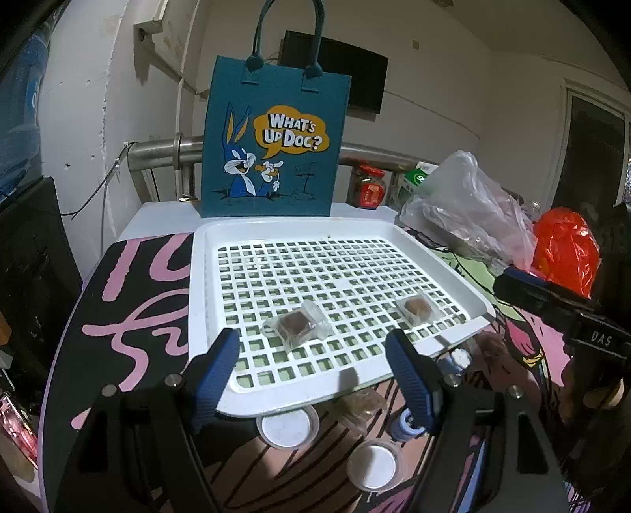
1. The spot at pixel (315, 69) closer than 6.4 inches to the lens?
no
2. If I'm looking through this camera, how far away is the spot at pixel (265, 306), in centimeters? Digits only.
23.7
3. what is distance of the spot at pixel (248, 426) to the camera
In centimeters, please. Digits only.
13.9
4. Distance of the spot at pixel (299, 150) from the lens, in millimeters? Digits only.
427
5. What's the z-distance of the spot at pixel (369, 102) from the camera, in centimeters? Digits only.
145.4
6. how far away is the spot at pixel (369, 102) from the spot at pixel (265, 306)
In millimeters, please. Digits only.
1808
